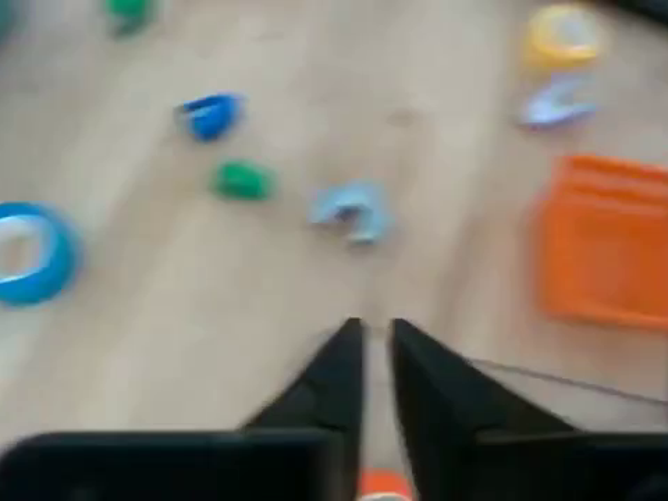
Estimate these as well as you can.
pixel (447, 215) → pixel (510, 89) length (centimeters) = 13.9
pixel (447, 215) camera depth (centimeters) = 33.9
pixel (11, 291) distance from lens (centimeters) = 25.8
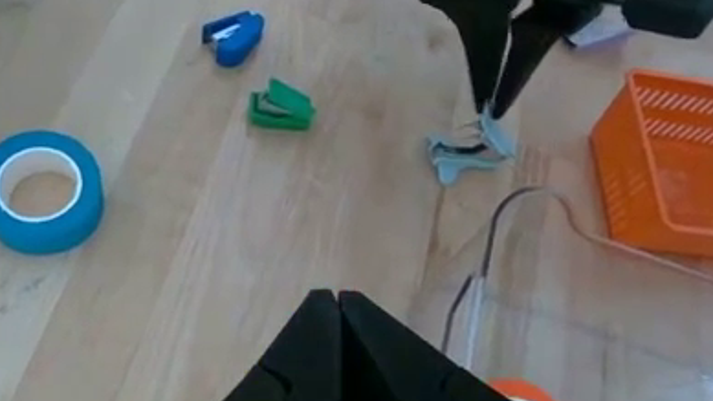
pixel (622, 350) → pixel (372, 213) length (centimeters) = 17.3
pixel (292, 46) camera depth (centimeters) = 39.8
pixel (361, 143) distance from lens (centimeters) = 38.3
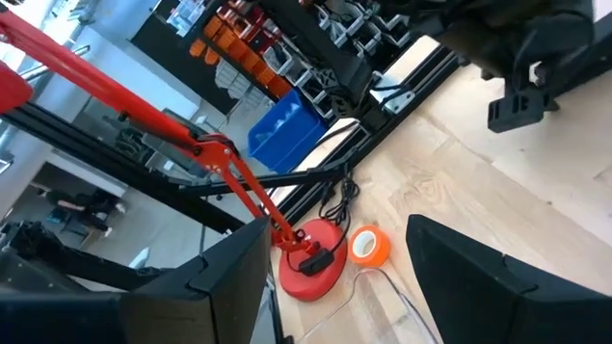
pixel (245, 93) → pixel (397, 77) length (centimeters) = 216.1
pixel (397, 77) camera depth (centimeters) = 68.9
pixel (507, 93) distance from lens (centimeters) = 36.0
